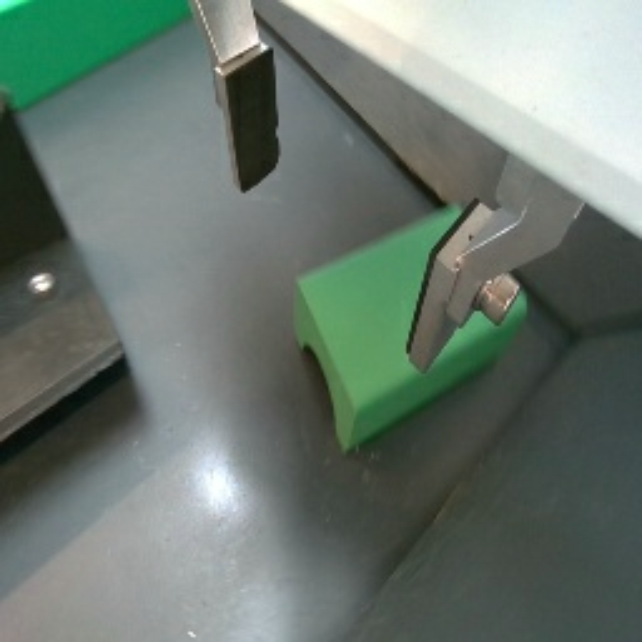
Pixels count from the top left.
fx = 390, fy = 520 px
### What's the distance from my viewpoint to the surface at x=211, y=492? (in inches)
7.0in

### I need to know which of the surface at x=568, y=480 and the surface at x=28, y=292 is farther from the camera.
the surface at x=28, y=292

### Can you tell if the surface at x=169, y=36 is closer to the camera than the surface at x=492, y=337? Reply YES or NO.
NO

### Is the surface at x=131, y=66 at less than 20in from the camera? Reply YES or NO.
YES

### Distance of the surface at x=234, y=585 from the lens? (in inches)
6.3in

